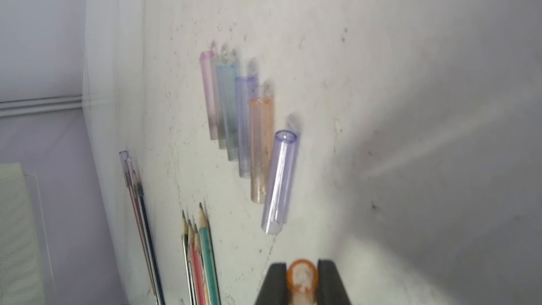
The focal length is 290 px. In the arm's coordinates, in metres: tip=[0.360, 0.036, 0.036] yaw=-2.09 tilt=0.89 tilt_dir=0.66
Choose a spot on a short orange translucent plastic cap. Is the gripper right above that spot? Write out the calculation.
Short orange translucent plastic cap: at (301, 280)
Spot straight below the gripper: (346, 248)
Gap right in the picture ≈ 0.006 m, ignoring height (the point only appears left of the landing spot because of the viewpoint)
Gap up in the picture ≈ 0.005 m, ignoring height (the point only appears below the landing spot because of the viewpoint)
Picture right, in the arm's axes = (cos(yaw), sin(yaw)) = (cos(-2.09), sin(-2.09)) = (-0.496, -0.868)
Picture up, in the arm's axes = (-sin(yaw), cos(yaw)) = (0.868, -0.496)
Move = gap right × picture right + gap up × picture up = 0.006 × (-0.496, -0.868) + 0.005 × (0.868, -0.496) = (0.001, -0.008) m
New position = tip + move = (0.360, 0.036) + (0.001, -0.008) = (0.361, 0.028) m
Length of the move = √(0.001² + (-0.008)²) = 0.008 m
Lined up (within 0.02 m)? 0.008 < 0.02, so yes
